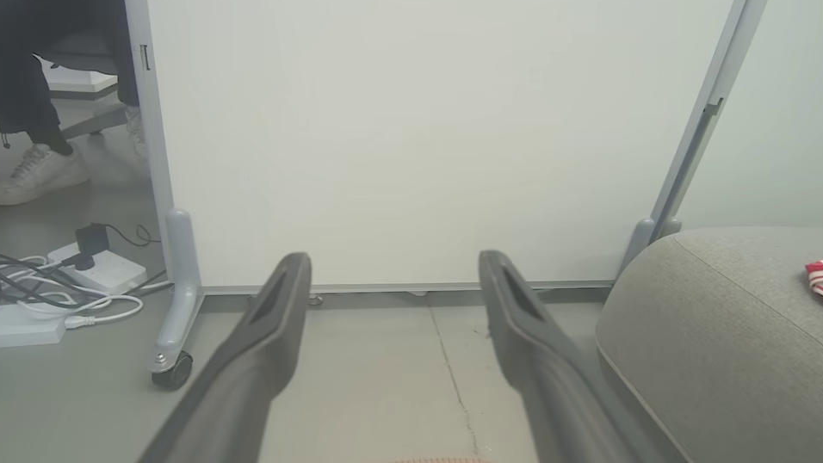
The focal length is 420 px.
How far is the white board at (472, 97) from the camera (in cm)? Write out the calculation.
True span ≈ 91.7 cm
Edge pixels: (159, 97), (695, 97)
Apparent span = 695 - 159 = 536 px
Distance = focal length × true span / apparent span = 420 × 91.7 / 536 = 71.9 cm
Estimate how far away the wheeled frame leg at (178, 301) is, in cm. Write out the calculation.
True span ≈ 26.7 cm
Edge pixels: (168, 388), (189, 217)
Apparent span = √((189 - 168)² + (388 - 217)²) = 172 px
Distance = focal length × true span / apparent span = 420 × 26.7 / 172 = 65.2 cm
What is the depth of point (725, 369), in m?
0.462
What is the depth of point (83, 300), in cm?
79.1
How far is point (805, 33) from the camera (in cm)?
75.9
